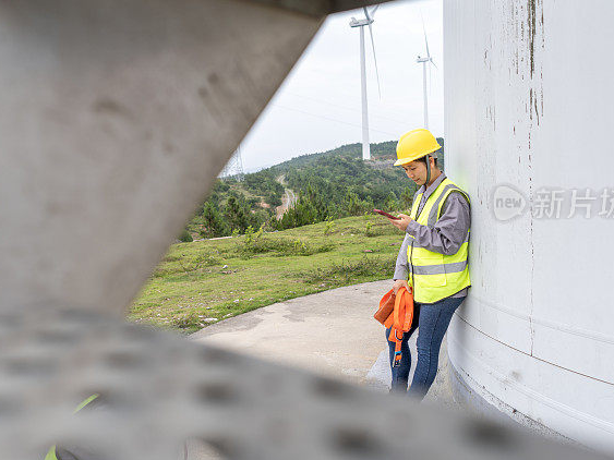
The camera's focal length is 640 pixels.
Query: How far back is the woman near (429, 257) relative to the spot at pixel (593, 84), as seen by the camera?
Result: By about 0.60 m.
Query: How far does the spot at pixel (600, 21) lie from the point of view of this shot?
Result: Approximately 2.66 m.
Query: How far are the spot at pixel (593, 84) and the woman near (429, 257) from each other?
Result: Best guess: 1.14 m.
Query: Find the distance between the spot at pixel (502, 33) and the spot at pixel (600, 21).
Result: Approximately 0.46 m.
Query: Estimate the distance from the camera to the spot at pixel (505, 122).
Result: Maybe 3.02 m.
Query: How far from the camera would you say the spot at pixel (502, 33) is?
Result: Maybe 3.01 m.
